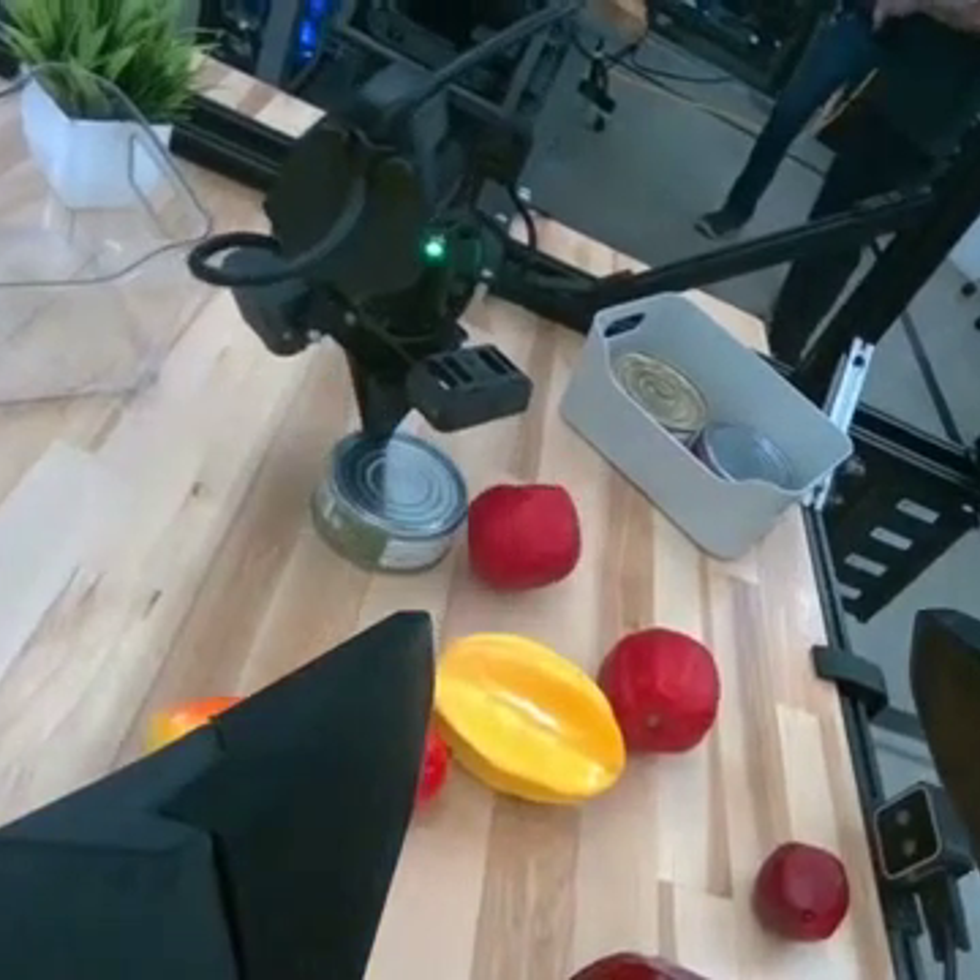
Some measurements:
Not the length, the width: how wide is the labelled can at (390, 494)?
About 0.084 m across.

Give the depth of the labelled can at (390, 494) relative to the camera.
I'd say 0.486 m.

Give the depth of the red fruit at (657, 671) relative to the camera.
Roughly 0.458 m from the viewpoint.

